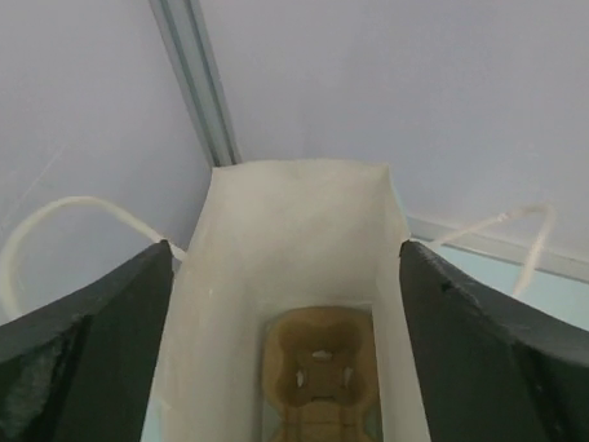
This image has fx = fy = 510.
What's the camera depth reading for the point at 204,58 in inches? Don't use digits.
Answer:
nineteen inches
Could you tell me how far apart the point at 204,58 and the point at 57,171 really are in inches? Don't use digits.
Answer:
seven inches
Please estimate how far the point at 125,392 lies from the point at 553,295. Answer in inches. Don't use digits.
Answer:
twenty inches
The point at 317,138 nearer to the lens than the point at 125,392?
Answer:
no
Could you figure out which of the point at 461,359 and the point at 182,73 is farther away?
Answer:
the point at 182,73
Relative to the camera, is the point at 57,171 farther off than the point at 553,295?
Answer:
no
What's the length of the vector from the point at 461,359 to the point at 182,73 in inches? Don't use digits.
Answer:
eighteen inches
